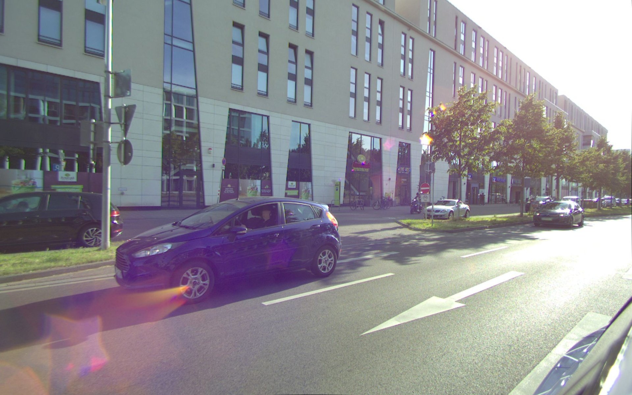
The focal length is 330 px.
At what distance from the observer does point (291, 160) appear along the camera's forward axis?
2660cm

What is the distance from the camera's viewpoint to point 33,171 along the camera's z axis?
16369 mm

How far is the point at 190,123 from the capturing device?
23498mm

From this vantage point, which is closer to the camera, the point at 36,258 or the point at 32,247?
the point at 36,258

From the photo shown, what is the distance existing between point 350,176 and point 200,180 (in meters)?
14.6

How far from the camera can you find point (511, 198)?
5723cm

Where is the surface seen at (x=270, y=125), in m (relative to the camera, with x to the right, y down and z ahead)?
(-3.16, -5.02, 25.04)

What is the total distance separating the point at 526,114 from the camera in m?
24.3

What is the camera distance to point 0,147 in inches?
614

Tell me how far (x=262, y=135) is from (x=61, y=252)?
60.8ft

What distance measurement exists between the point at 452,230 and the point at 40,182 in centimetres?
2013

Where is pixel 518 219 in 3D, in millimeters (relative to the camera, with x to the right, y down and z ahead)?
(12491, 1517, 19782)

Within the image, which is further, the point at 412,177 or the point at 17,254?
the point at 412,177

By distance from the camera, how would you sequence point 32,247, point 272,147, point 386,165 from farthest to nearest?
point 386,165 → point 272,147 → point 32,247

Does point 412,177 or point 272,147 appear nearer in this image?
point 272,147

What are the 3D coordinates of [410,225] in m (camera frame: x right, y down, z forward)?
(4.77, 1.48, 15.80)

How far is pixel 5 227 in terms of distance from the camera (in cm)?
739

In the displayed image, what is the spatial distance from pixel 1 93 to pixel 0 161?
313cm

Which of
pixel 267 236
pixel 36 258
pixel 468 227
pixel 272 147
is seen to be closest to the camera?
pixel 267 236

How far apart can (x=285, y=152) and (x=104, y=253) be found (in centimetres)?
1953

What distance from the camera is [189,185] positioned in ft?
77.2

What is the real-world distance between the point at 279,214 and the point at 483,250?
6353 mm

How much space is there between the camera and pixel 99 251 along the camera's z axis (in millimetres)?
7346
